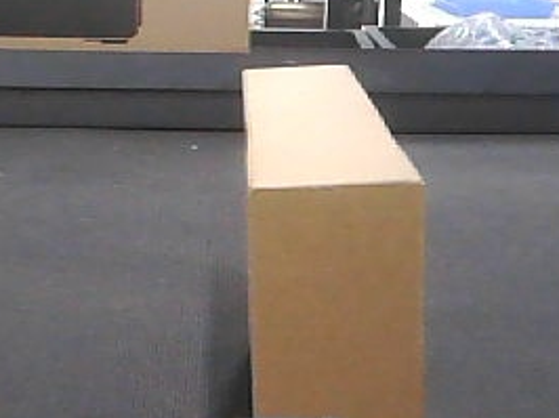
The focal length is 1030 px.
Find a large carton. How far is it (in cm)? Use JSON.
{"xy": [333, 185], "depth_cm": 32.9}
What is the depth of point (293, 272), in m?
0.337
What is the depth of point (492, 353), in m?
0.555
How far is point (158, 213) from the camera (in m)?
0.780
